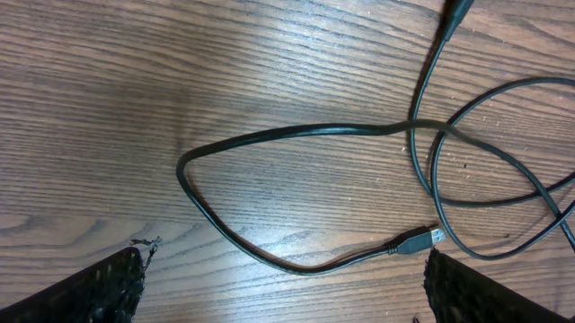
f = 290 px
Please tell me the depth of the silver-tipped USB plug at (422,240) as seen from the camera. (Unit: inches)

9.0 in

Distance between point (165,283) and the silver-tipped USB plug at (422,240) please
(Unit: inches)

7.8 in

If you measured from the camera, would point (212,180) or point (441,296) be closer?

point (441,296)

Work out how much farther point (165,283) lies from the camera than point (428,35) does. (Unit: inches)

1.4 in

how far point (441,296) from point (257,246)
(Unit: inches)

5.8 in

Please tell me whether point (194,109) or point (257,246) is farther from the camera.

point (257,246)

